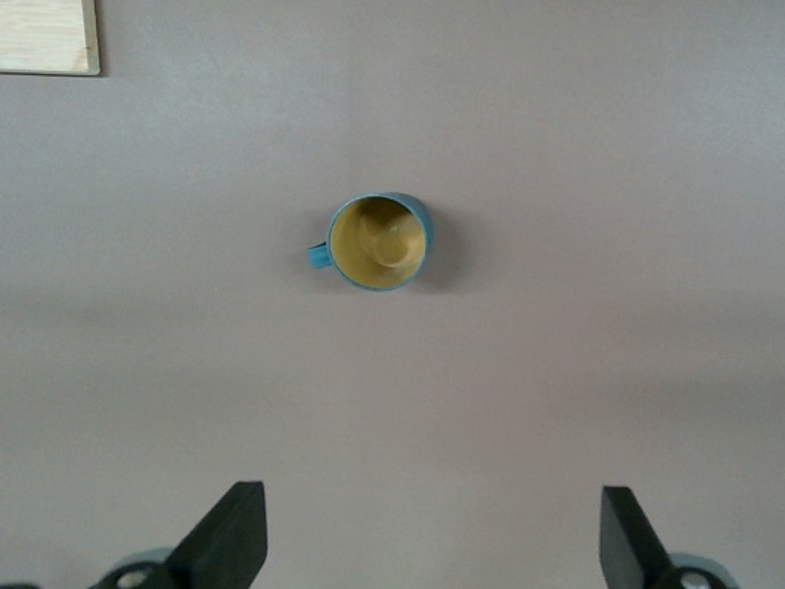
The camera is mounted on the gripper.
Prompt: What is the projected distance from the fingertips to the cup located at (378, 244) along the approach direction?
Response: 16.1 inches.

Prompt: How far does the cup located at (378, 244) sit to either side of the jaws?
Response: 3.2 inches to the left.

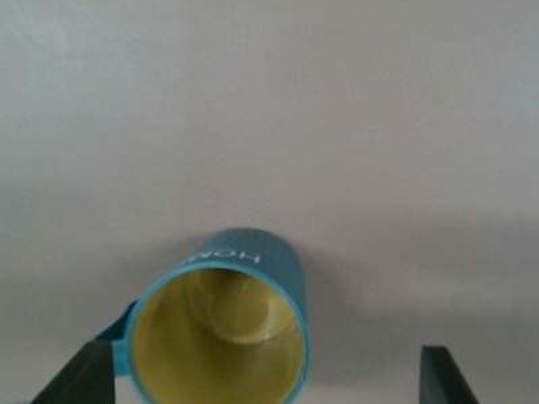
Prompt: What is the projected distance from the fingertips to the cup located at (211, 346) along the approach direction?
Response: 5.8 inches.

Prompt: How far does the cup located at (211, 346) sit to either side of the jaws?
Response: 1.8 inches to the left.

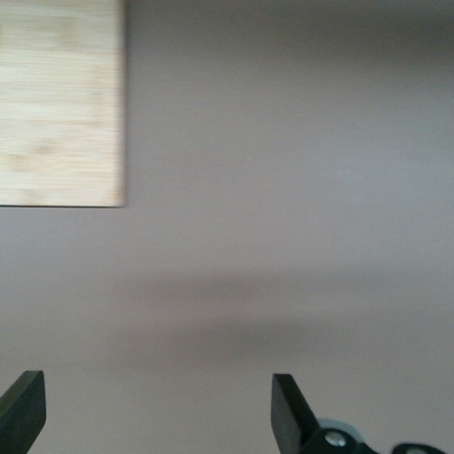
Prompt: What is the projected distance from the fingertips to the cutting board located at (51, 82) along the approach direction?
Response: 11.5 inches.

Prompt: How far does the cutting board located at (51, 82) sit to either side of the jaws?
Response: 5.5 inches to the left.

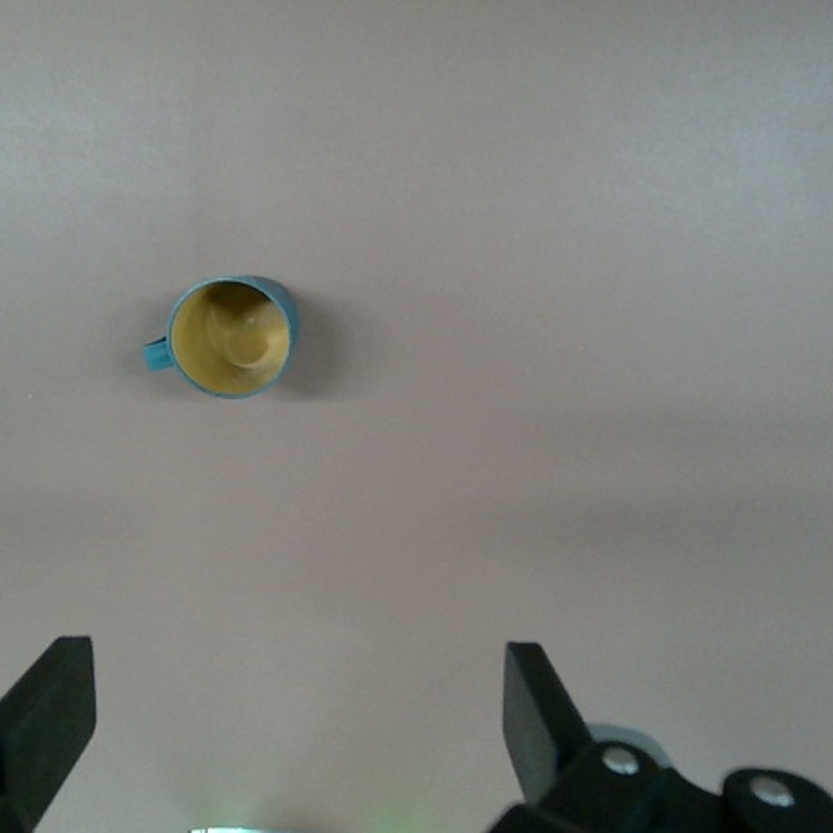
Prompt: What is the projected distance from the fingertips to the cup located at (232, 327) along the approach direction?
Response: 15.8 inches.

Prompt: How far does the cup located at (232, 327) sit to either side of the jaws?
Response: 3.1 inches to the left.

